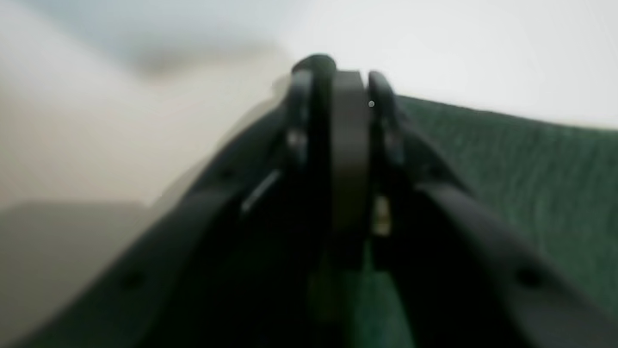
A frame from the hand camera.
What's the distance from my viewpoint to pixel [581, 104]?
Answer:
14.2 cm
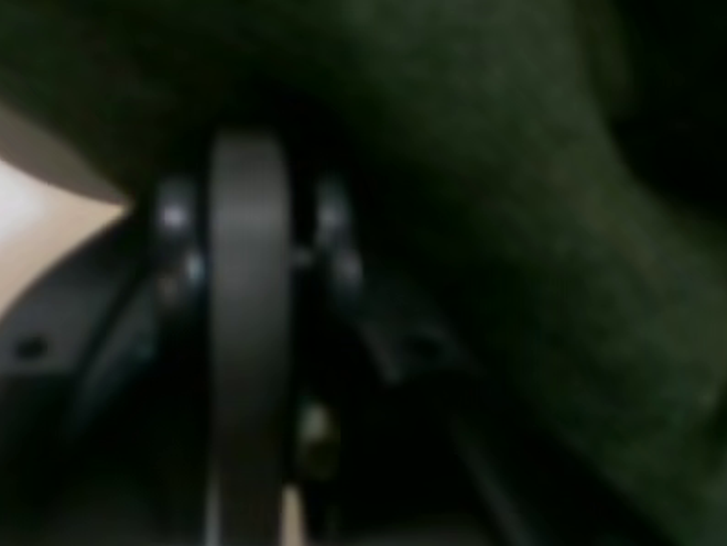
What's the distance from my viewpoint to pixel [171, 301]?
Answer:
9.3 cm
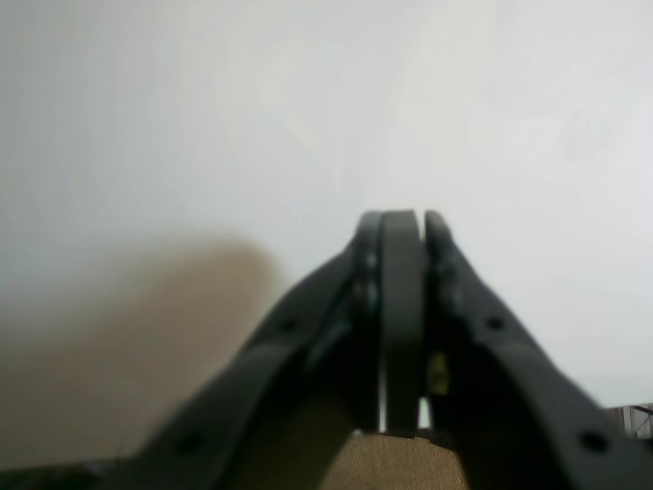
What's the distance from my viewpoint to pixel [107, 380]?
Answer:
21.3 cm
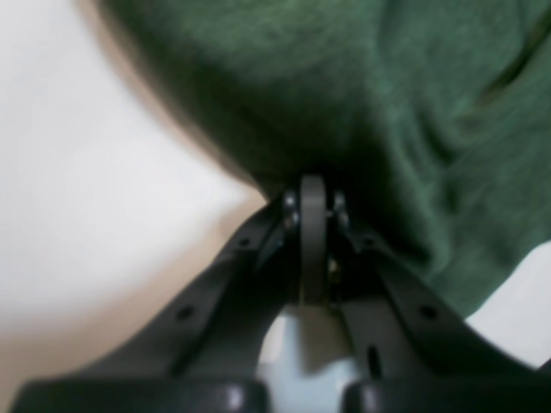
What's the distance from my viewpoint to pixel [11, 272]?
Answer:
12.5 cm
